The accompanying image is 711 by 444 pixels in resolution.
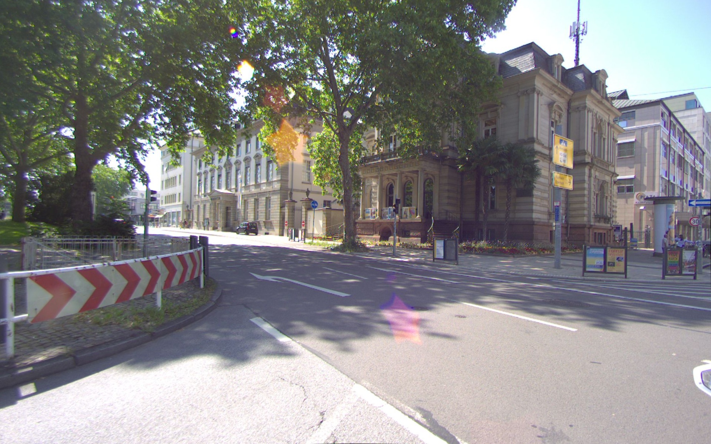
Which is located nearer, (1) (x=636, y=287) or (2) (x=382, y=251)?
(1) (x=636, y=287)

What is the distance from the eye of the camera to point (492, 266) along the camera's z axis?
14623 mm

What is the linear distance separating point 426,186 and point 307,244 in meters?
10.9

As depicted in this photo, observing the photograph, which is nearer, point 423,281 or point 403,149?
point 423,281

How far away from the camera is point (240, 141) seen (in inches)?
2065

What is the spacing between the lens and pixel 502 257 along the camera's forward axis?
711 inches

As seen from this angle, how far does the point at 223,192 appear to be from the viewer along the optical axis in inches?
2096

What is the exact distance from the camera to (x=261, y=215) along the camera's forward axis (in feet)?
153

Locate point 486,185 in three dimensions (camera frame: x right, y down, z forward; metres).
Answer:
(9.74, -2.87, 27.73)

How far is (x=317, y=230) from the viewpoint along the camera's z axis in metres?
37.5

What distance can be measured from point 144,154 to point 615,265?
140ft

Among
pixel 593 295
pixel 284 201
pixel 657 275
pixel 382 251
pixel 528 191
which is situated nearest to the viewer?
pixel 593 295

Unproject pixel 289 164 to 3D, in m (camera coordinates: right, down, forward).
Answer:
(-8.40, -7.06, 44.61)

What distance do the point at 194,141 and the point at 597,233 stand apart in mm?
72659

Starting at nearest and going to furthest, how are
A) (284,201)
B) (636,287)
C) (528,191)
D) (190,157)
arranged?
(636,287)
(528,191)
(284,201)
(190,157)

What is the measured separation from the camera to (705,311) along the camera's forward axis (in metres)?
6.79

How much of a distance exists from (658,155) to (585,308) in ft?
169

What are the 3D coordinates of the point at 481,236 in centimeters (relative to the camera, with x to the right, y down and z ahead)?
(820, 76, 2418)

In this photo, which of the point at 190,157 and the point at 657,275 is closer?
the point at 657,275

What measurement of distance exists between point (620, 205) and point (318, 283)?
5050cm

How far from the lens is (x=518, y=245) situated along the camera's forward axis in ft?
71.4

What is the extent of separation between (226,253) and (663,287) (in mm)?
15908

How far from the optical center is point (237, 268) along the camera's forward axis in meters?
12.0
